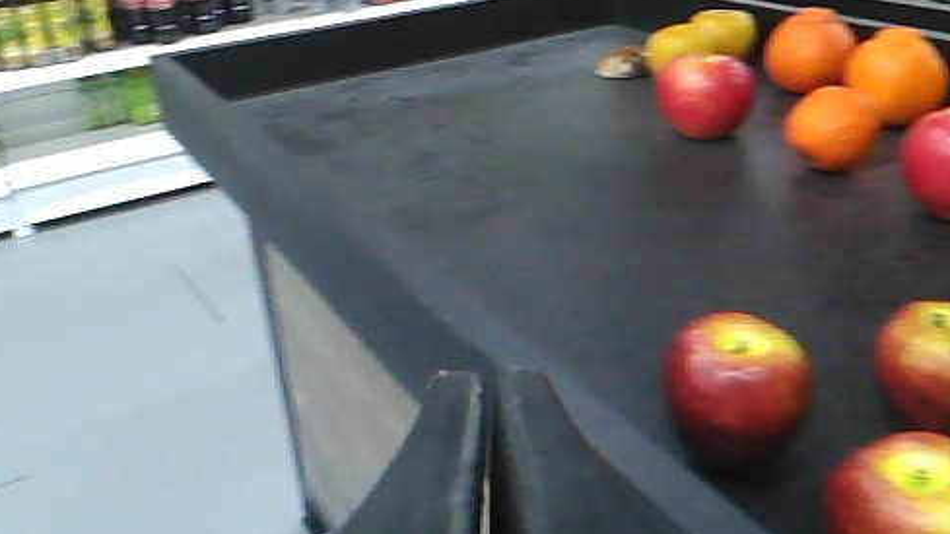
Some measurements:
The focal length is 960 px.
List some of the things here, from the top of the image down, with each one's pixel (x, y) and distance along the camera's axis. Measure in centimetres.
1. orange fruit: [809, 49], 108.4 cm
2. red apple: [702, 96], 97.3 cm
3. orange fruit: [836, 127], 87.0 cm
4. white shelf: [32, 166], 277.0 cm
5. red apple: [739, 387], 48.6 cm

